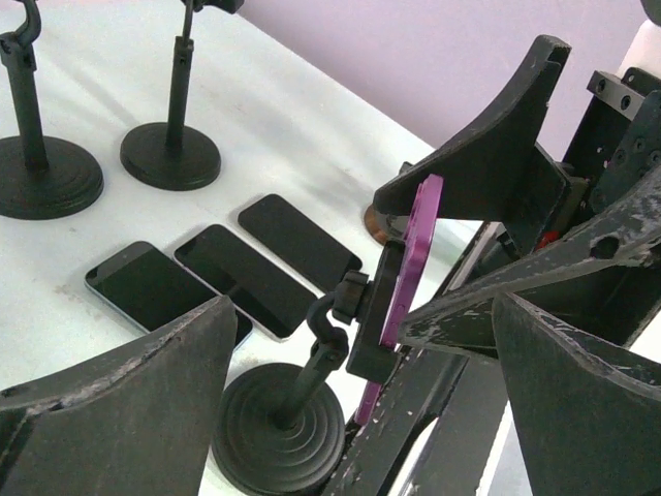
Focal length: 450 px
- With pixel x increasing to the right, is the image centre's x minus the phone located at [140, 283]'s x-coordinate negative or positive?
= positive
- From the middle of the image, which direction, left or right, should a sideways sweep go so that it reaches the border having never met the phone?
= right
